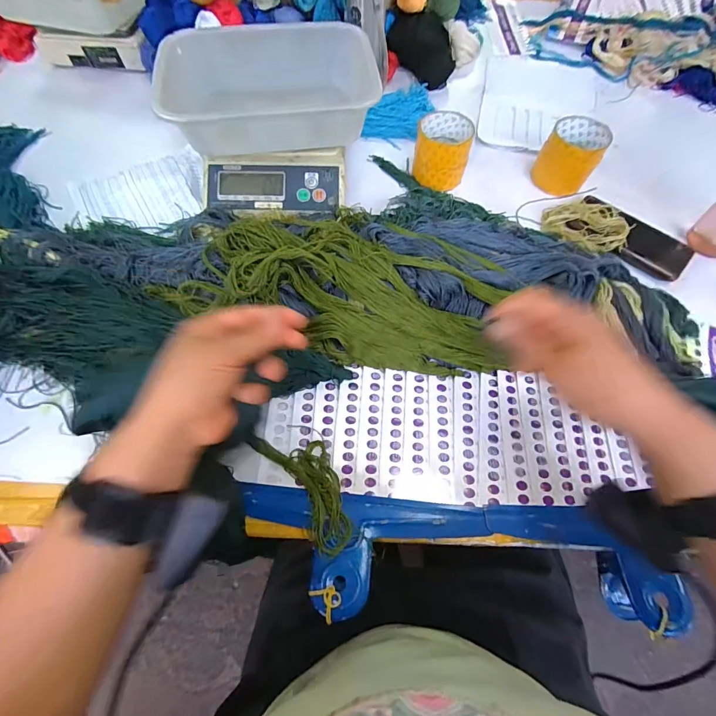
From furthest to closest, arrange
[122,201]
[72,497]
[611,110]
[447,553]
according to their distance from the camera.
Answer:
[611,110] → [122,201] → [447,553] → [72,497]

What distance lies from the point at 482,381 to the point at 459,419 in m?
0.057

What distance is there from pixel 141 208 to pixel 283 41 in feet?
1.031

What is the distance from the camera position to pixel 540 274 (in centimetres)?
44.0

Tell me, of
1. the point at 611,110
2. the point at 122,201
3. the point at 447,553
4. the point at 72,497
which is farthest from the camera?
the point at 611,110

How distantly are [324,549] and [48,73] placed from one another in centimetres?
98.2

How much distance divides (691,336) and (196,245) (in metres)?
0.626

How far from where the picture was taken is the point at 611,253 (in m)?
0.530

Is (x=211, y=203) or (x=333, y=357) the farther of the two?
(x=211, y=203)

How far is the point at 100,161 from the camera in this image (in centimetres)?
61.6

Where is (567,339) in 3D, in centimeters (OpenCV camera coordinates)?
(15.9, -1.4, 28.0)

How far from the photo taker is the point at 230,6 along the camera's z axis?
0.632m

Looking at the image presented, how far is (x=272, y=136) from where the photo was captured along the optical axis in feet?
1.620

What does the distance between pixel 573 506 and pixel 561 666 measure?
0.184 metres

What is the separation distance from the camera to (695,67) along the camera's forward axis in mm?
697

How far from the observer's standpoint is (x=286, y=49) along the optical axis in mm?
529

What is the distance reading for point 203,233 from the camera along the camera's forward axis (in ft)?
1.573

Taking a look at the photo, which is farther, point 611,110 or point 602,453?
point 611,110

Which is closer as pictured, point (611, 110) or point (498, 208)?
point (498, 208)

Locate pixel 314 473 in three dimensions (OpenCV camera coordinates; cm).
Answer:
(-4.5, 12.0, 38.2)

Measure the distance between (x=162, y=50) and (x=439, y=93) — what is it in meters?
0.482

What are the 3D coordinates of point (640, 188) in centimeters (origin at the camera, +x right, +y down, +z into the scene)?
(48.7, -29.2, 63.5)

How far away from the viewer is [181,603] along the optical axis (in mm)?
837
